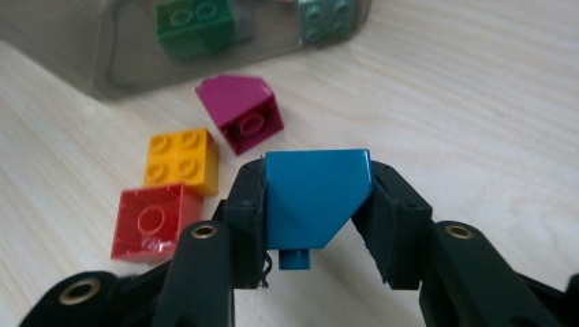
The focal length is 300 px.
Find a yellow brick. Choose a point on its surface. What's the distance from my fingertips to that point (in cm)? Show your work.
Where the fingertips would meet: pixel (312, 186), depth: about 11.2 cm
Yellow brick: pixel (183, 151), depth: about 14.9 cm
Ahead = object depth - fingertip depth = 14.9 - 11.2 = 3.7 cm
Right of the fingertips: about -6.2 cm
Down from the fingertips: about -1.5 cm
Distance = sqrt(ahead^2 + right^2 + down^2) = sqrt(3.7^2 + (-6.2)^2 + (-1.5)^2) = 7.4 cm
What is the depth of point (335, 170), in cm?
8.9
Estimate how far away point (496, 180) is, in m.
0.139
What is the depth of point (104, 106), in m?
0.197
